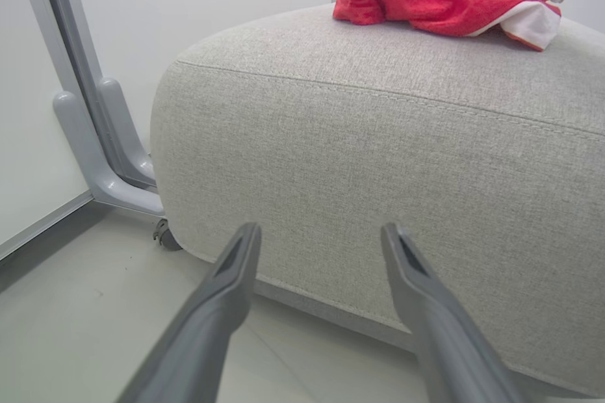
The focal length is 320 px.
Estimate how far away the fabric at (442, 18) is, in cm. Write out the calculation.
Physical size ≈ 19.0 cm
Edges: (336, 18), (559, 18)
Apparent size = 559 − 336 = 223 px
Depth = focal length × physical size ÷ apparent size = 320 × 19.0 ÷ 223 = 27.3 cm
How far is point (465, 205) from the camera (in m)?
0.225
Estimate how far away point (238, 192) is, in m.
0.295
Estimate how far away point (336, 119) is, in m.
0.239
